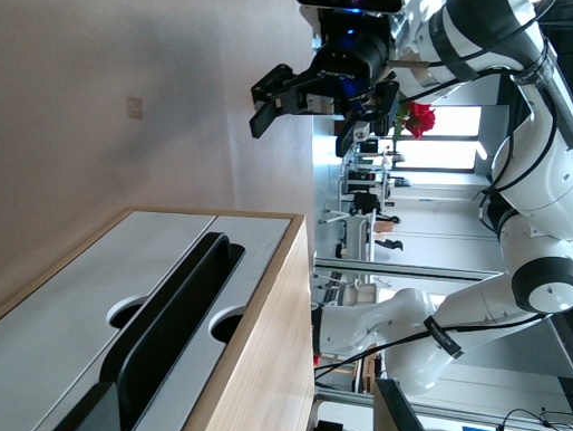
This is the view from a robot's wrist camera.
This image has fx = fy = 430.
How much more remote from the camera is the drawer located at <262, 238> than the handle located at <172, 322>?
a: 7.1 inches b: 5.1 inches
b

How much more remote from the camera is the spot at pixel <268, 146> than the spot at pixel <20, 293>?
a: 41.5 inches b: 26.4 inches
b

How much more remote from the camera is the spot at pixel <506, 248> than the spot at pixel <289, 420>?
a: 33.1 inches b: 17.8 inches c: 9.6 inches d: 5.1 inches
b

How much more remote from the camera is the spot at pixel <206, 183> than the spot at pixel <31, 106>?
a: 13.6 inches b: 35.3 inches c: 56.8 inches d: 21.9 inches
a

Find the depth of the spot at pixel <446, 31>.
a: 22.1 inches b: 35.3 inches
a

